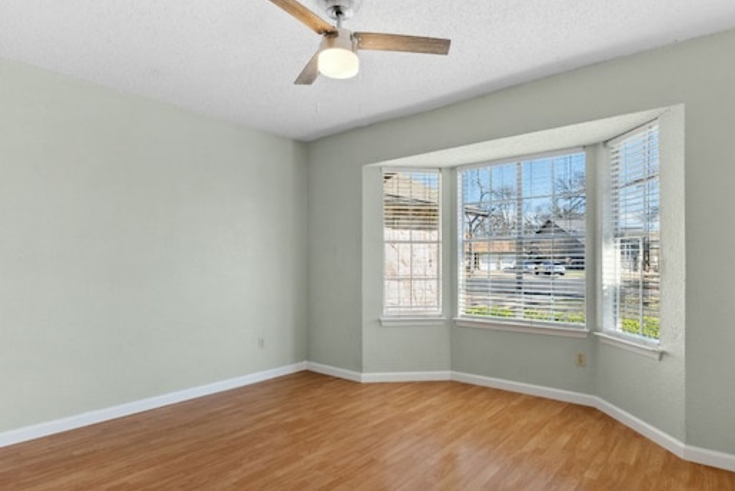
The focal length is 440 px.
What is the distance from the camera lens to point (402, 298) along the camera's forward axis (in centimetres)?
487

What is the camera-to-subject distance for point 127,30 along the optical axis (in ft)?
9.68

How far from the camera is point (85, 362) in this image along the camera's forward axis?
12.0 ft

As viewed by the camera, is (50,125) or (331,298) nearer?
(50,125)

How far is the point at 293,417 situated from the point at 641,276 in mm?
3020

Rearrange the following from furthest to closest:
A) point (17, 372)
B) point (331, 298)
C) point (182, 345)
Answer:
point (331, 298)
point (182, 345)
point (17, 372)

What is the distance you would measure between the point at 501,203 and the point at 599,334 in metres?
1.57

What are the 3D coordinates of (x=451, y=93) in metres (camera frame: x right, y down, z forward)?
(0.74, -1.32, 3.90)

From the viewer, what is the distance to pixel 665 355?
294 centimetres

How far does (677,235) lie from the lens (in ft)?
9.44

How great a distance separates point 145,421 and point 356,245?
2563 millimetres

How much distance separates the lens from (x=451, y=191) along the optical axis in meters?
4.88

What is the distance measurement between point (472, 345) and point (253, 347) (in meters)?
2.37

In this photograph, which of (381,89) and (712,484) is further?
(381,89)

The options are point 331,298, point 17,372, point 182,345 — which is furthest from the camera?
point 331,298

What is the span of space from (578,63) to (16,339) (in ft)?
15.1

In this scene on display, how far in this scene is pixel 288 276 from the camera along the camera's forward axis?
5220mm

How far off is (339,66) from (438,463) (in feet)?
7.99

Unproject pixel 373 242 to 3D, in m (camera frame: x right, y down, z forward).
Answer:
(0.08, -0.03, 4.86)

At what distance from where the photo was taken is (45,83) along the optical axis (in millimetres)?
3556

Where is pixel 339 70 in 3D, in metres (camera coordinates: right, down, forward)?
(-0.14, -0.89, 2.32)

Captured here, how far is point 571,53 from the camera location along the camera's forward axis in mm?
3125
